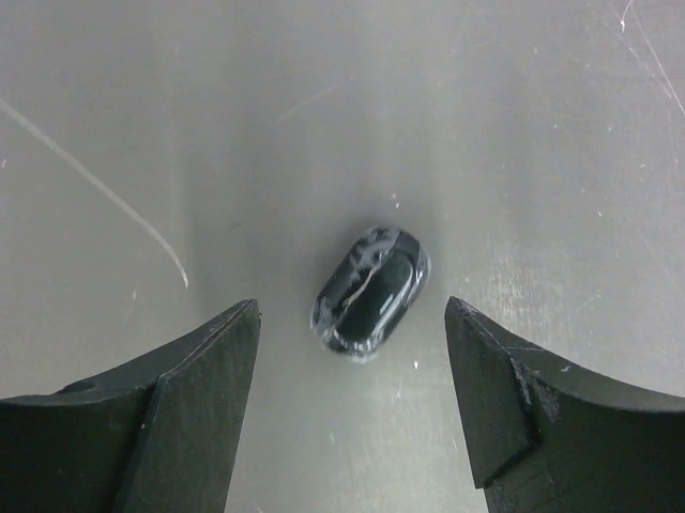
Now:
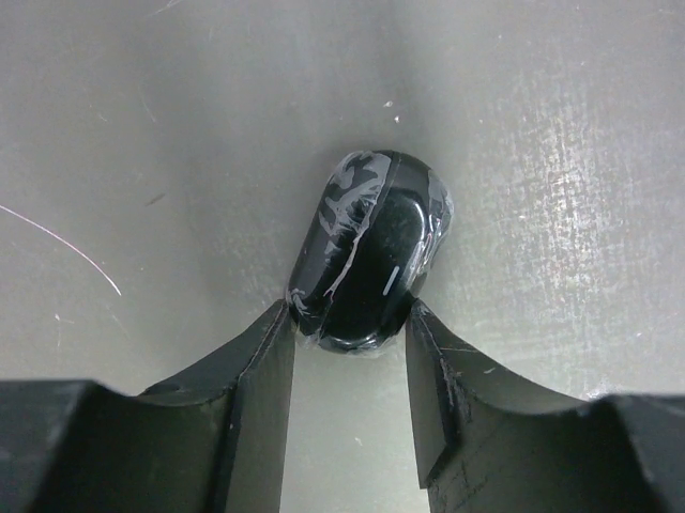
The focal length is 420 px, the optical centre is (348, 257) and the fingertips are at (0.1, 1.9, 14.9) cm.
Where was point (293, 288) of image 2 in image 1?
[323, 296]
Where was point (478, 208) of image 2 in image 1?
[443, 271]
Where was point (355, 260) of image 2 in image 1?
[368, 286]
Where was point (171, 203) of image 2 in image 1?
[245, 230]
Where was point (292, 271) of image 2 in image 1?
[324, 285]
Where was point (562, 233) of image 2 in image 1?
[491, 295]
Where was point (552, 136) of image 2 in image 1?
[491, 235]
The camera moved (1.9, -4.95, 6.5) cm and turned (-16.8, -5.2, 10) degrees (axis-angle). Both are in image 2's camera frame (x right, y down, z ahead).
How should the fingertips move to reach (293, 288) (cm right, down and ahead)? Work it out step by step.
Same point in image 1: (323, 296)
Lens distortion: small
Without the rotation = (323, 296) rotated by (16.8, 5.2, -10) degrees = (357, 173)
Parallax in y = 173 - 288 = -115 px
Pixels from centre = 173 - 257 = -84 px
Depth = (focal length * move down - pixels from centre * move ahead) / parallax = (420 * (-4.95) - (-84) * 6.5) / (-115) = (-2079 - (-546)) / (-115) = -1533 / (-115) = 13.3 cm
Right of the camera = (x - centre x) * depth / focal length = (293 - 348) * 13.3 / 420 = -1.7 cm
Down from the camera = (y - centre y) * depth / focal length = (288 - 257) * 13.3 / 420 = 1.0 cm
Offset = (right, down, depth) - fingertips = (-1.7, 1.0, 13.3) - (0.1, 1.9, 14.9) = (-1.8, -0.9, -1.6) cm
Between the fingers? no
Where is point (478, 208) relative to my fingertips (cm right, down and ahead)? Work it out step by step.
Same point in image 1: (443, 271)
Lens distortion: small
Without the rotation = (443, 271) rotated by (16.8, 5.2, -10) degrees = (479, 123)
Parallax in y = 123 - 208 = -85 px
Pixels from centre = 123 - 257 = -134 px
Depth = (focal length * move down - pixels from centre * move ahead) / parallax = (420 * (-4.95) - (-134) * 6.5) / (-85) = (-2079 - (-871)) / (-85) = -1208 / (-85) = 14.2 cm
Right of the camera = (x - centre x) * depth / focal length = (478 - 348) * 14.2 / 420 = 4.4 cm
Down from the camera = (y - centre y) * depth / focal length = (208 - 257) * 14.2 / 420 = -1.7 cm
Offset = (right, down, depth) - fingertips = (4.4, -1.7, 14.2) - (0.1, 1.9, 14.9) = (4.3, -3.6, -0.7) cm
Between the fingers? no
